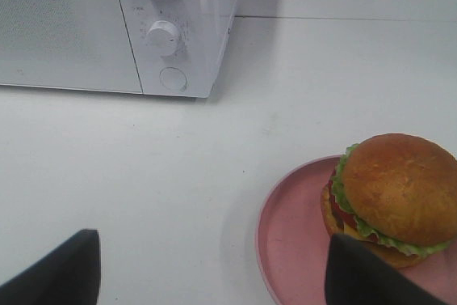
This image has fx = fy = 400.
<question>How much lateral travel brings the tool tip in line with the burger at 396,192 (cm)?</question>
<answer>right 14.3</answer>
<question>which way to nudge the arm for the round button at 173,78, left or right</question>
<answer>left</answer>
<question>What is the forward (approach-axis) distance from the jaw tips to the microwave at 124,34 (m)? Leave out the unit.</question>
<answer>0.405</answer>
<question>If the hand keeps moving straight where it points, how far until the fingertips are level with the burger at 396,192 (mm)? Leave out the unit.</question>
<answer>182</answer>
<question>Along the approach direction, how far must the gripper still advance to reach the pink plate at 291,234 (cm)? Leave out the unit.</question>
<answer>24.4</answer>
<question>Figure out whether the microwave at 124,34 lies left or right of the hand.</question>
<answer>left</answer>
